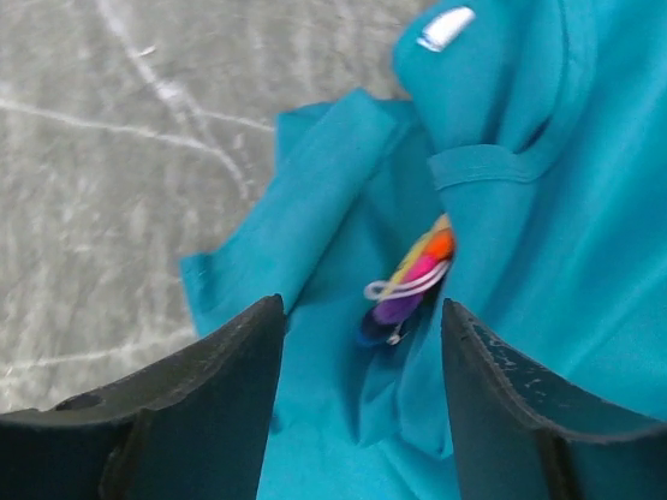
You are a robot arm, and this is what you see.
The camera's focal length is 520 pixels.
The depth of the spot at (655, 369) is 8.8 in.
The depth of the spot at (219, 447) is 3.8 in.
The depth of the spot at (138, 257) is 12.4 in.
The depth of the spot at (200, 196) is 12.1 in.
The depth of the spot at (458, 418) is 4.8 in.
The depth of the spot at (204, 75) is 12.3 in.
